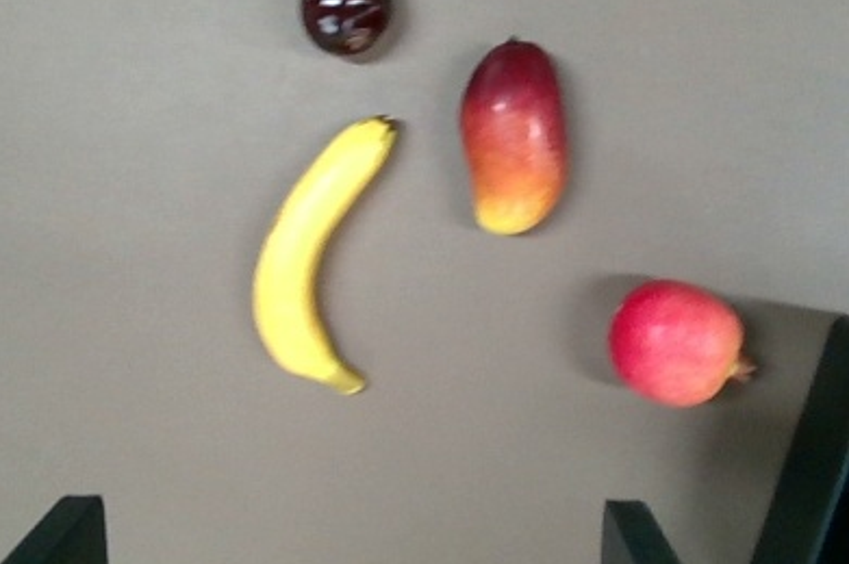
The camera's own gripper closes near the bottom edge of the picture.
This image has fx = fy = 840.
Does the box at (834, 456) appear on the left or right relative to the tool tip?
Right
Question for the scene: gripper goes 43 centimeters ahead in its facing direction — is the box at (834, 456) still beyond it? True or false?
False
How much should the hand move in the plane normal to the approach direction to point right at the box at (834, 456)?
Right 25.3 centimeters / down 9.6 centimeters
